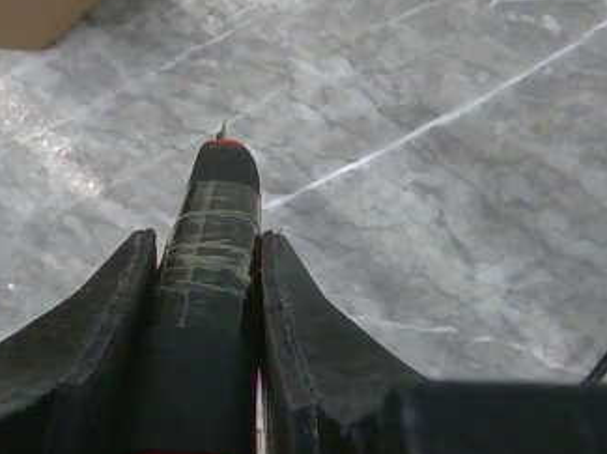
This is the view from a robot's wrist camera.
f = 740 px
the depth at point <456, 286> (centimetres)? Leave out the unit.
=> 33
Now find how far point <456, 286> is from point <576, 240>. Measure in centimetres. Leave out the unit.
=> 5
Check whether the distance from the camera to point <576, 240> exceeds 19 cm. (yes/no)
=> Yes
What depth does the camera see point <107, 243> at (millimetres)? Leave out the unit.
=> 327
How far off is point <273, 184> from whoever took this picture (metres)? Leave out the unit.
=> 0.32
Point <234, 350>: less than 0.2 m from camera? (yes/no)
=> Yes
